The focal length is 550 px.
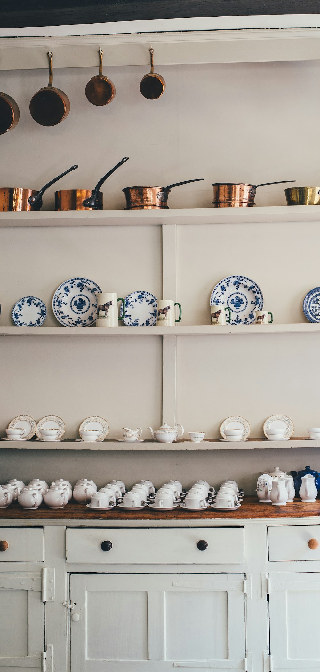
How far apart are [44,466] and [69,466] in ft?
0.40

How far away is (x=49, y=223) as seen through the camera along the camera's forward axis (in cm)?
258

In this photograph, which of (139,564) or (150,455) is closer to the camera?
(139,564)

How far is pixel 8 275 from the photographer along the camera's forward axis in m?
2.68

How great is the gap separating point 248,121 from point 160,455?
1.66m

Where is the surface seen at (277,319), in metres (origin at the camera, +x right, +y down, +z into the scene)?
(0.56, -0.08, 2.60)

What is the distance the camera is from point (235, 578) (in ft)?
6.88

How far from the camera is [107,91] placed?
8.23 feet

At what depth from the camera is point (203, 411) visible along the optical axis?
259cm

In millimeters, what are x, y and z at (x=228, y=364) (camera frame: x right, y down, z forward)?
(324, 136, 2607)

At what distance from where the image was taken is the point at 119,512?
224 cm

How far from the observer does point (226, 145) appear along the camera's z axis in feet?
8.70

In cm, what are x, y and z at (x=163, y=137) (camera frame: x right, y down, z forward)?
(1, -97, 266)

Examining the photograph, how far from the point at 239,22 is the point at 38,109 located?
962mm

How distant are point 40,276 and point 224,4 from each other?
149 centimetres

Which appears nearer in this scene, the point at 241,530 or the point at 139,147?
the point at 241,530

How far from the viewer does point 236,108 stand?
2648 millimetres

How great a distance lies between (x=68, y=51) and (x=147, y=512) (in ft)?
6.74

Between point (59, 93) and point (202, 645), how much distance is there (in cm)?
240

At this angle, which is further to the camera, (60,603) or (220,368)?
(220,368)

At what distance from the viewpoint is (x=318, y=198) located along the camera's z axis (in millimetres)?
2461
